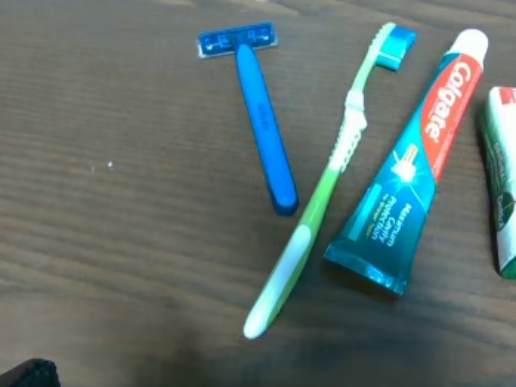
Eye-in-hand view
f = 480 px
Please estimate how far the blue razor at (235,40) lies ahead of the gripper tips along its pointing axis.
Estimated 7.8 inches.

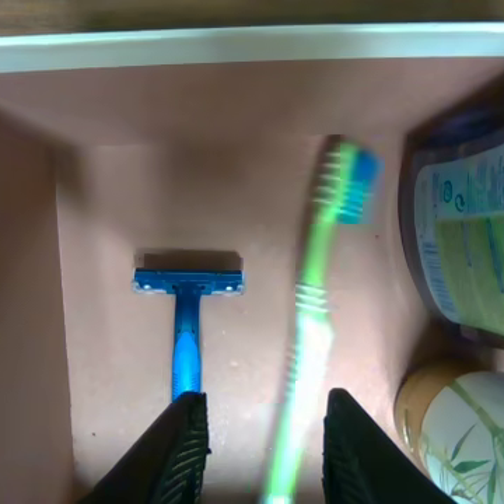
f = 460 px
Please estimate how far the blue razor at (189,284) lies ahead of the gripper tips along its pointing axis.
Estimated 3.1 inches.

